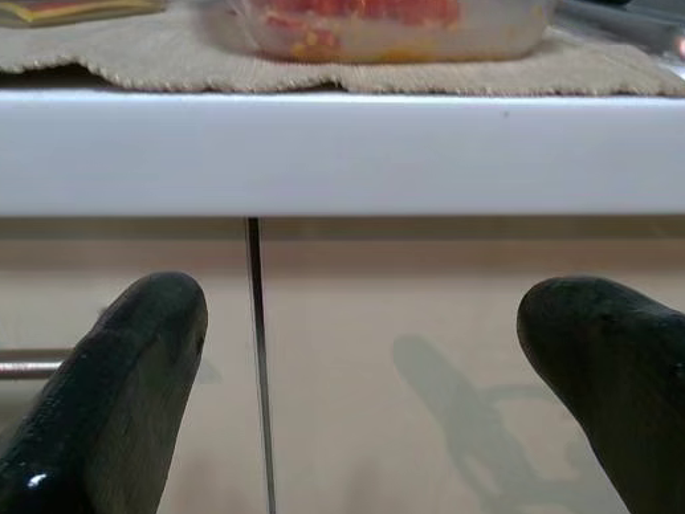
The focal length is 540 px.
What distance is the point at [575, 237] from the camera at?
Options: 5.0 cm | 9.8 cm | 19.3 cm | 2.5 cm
19.3 cm
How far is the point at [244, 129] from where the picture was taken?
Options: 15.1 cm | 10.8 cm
15.1 cm
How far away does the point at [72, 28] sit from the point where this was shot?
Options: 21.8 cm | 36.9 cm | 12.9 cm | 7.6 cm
21.8 cm
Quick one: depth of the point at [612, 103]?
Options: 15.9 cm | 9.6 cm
15.9 cm
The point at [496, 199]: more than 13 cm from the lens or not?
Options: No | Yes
Yes
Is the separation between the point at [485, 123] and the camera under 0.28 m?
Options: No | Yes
Yes
